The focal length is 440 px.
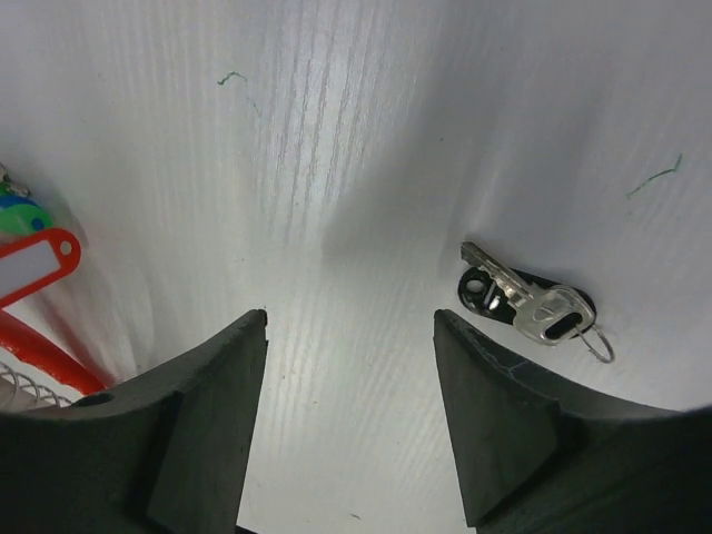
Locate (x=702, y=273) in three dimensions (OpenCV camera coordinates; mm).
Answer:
(109, 1, 135)

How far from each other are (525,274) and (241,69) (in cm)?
11.8

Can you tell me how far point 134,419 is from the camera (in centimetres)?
5.9

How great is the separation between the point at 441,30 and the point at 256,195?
8.5cm

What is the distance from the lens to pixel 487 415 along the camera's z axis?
0.091 metres

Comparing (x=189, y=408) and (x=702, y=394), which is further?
(x=702, y=394)

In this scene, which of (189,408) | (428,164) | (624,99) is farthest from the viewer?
(428,164)

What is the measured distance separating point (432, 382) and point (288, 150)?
11.4cm

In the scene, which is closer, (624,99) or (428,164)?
(624,99)

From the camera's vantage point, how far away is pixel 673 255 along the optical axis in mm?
134

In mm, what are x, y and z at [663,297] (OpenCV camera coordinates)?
(102, 10, 142)

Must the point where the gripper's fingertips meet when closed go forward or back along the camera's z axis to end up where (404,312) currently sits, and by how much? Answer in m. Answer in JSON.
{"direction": "forward", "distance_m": 0.024}

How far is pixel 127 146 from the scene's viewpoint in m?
0.169

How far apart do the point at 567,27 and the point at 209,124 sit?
0.380 ft

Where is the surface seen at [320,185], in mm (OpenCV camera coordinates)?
(-12, -30, 155)

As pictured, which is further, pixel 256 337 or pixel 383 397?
pixel 383 397

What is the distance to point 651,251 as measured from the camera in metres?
0.136

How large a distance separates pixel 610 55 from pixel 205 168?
0.135m

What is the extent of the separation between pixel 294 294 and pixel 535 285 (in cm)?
9.5

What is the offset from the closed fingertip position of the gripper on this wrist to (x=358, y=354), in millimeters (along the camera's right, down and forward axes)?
(3, 21, 43)

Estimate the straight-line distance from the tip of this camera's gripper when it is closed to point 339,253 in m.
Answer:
0.030

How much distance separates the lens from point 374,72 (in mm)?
131

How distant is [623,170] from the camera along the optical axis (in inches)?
4.97

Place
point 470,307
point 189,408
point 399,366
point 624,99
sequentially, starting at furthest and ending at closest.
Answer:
point 399,366
point 470,307
point 624,99
point 189,408

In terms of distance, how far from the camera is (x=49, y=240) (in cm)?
19.2

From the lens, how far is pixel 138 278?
8.12 inches

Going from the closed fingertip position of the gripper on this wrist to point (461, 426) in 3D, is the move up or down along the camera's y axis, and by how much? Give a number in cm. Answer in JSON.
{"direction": "down", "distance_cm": 2.4}
